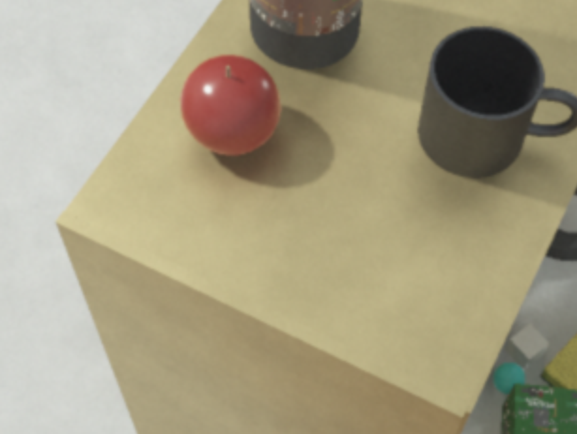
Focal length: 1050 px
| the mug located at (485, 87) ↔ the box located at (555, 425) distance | 51 centimeters |
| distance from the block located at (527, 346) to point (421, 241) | 56 centimeters |
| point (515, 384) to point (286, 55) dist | 55 centimeters |
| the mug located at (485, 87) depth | 81 centimeters |
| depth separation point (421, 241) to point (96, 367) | 53 centimeters |
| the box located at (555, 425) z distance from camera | 116 centimeters |
